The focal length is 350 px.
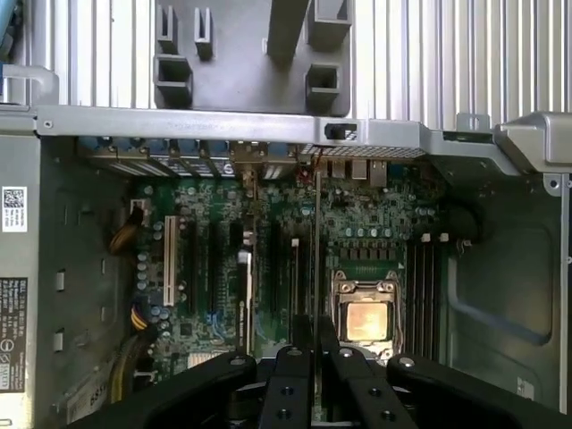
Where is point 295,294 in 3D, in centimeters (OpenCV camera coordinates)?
(1.0, 7.7, 35.8)

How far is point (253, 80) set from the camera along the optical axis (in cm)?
36.9

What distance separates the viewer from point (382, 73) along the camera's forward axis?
393 mm

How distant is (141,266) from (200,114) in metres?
0.192

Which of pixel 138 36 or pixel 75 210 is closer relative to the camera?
pixel 75 210

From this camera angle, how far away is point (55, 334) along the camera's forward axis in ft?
0.710

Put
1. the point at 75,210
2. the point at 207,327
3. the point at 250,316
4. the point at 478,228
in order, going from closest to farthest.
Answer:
the point at 75,210 < the point at 250,316 < the point at 478,228 < the point at 207,327

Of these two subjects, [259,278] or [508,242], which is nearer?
[508,242]

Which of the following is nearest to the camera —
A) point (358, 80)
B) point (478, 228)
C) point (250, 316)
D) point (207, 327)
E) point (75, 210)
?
point (75, 210)

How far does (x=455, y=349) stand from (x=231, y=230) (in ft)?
0.870

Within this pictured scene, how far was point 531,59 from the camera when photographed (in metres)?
0.416

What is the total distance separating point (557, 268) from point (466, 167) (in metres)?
0.095

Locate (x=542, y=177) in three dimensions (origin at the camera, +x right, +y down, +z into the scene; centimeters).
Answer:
(17.1, -2.7, 23.2)

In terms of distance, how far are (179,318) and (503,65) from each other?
1.520 feet

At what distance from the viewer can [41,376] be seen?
0.667 ft

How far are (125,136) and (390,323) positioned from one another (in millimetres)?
303

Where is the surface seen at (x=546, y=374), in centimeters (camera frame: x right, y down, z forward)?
(18.4, 11.0, 24.5)

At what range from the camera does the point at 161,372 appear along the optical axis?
345 mm

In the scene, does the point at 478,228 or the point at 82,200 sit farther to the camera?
the point at 478,228

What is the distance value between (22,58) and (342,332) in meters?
0.426

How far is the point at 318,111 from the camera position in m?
0.381

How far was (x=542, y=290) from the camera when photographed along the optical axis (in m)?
0.249

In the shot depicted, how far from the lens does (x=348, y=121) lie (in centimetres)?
21.3
